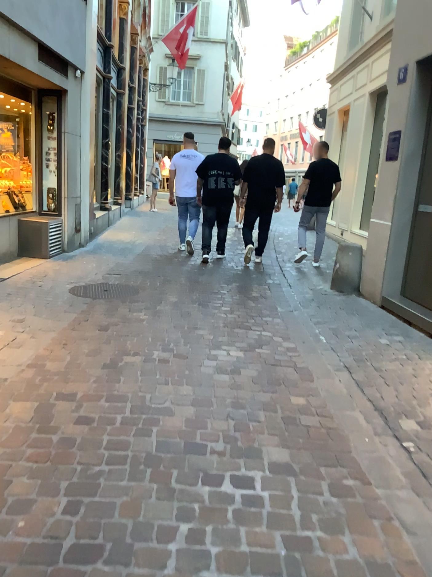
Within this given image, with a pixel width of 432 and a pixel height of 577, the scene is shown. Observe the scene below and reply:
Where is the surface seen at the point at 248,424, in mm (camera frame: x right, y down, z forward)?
(169, 697, 2522)

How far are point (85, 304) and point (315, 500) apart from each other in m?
3.01

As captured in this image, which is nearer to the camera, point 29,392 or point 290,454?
point 290,454

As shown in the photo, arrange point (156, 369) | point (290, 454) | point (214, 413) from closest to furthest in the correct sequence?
point (290, 454)
point (214, 413)
point (156, 369)

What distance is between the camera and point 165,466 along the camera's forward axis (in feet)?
6.88

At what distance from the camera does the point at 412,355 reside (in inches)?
147

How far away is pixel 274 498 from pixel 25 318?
110 inches

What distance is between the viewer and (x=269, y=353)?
11.9ft

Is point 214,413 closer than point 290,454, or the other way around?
point 290,454

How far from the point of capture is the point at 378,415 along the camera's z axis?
8.97 feet

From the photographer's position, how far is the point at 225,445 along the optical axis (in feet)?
7.58

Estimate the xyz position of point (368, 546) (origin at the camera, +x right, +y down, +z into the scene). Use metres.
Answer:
(0.54, 0.91, 1.74)

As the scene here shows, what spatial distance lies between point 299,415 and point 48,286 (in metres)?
3.22

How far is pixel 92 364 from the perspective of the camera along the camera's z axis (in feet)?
10.3

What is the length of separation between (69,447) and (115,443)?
203 mm

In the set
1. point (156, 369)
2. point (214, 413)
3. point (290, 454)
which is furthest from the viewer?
point (156, 369)

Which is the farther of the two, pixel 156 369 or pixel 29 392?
pixel 156 369

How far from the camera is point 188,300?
4747mm

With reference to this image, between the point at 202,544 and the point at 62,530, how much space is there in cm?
48

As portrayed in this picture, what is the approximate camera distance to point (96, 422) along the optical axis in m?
2.43

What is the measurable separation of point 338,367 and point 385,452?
45.5 inches

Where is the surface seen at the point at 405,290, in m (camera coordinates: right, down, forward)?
(1.78, 0.02, 4.61)

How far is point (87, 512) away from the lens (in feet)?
5.84
